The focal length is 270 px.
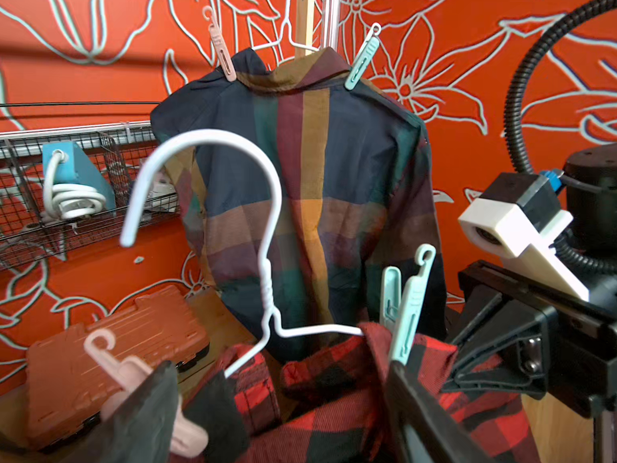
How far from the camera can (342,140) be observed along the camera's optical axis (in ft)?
1.196

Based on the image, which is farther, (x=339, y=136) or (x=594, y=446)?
(x=594, y=446)

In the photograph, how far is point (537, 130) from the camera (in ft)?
1.799

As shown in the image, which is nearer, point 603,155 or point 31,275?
point 603,155

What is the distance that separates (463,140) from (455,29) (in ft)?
0.707

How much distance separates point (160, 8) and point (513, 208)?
0.579 metres

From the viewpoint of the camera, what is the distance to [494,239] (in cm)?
19.4

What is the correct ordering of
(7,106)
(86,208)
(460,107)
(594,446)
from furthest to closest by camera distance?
(460,107) > (594,446) > (7,106) > (86,208)

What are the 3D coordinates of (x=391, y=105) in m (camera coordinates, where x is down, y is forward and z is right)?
(-0.155, 0.358, 0.106)

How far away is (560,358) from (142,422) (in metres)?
0.258

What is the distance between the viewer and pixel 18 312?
16.83 inches

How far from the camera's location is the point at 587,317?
0.190 meters

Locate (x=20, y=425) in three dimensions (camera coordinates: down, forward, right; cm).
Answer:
(28.9, 39.7, -46.0)

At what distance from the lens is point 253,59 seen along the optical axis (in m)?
0.319

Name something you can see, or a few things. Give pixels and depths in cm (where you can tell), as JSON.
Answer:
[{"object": "mint pin", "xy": [409, 304], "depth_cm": 16.7}, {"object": "pink pin", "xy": [127, 376]}]

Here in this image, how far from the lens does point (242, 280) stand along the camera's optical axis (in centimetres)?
41.4

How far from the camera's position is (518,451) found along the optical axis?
24.2 cm

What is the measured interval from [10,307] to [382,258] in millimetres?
626
